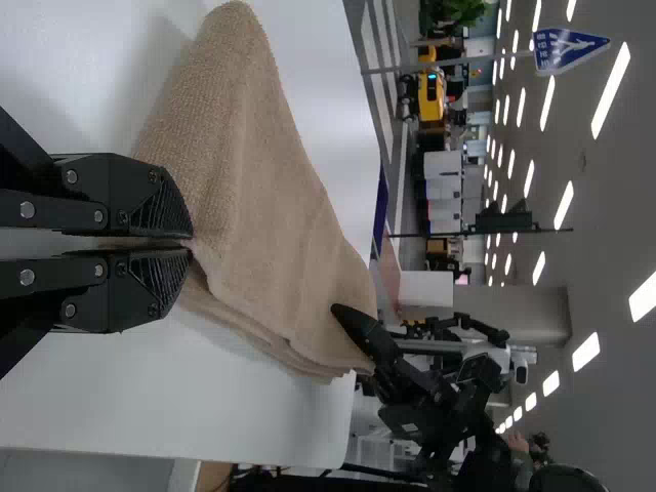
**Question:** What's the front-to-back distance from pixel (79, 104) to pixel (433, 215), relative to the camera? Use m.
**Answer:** 8.87

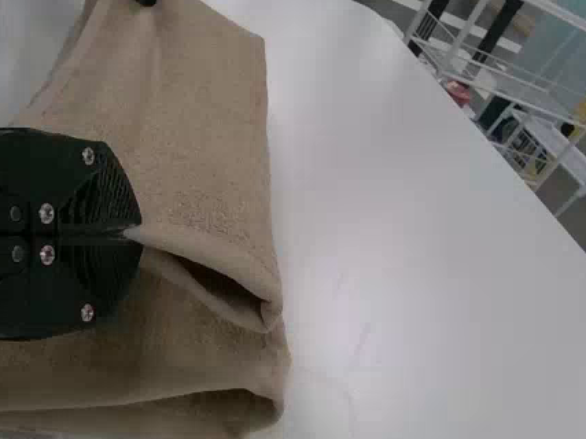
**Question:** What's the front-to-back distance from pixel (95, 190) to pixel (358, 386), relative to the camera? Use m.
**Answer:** 0.14

